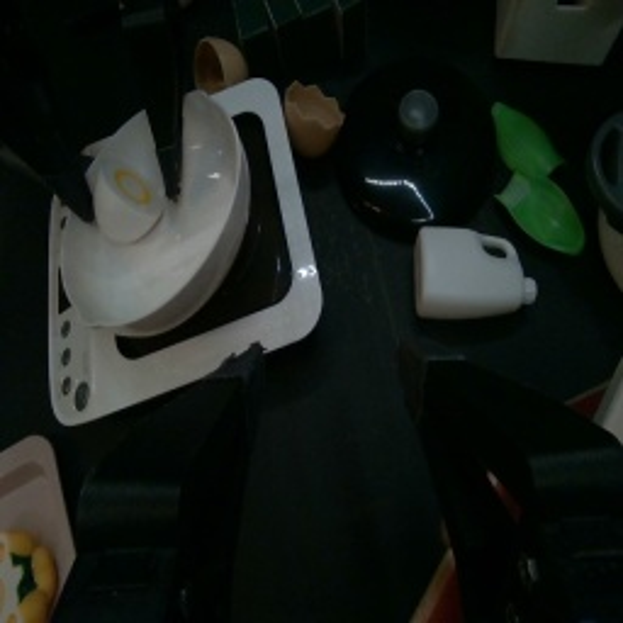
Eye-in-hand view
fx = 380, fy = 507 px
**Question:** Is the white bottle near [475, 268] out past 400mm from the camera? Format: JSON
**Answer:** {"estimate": false}

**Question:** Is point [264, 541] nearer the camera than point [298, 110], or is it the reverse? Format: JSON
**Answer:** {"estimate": "point [264, 541]"}

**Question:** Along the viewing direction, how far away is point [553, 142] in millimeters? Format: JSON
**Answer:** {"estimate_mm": 285}

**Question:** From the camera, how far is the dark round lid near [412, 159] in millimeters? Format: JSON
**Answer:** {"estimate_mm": 278}

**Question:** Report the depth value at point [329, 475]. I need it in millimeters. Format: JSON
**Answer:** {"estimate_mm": 250}

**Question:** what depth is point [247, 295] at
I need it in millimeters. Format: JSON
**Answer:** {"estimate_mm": 260}

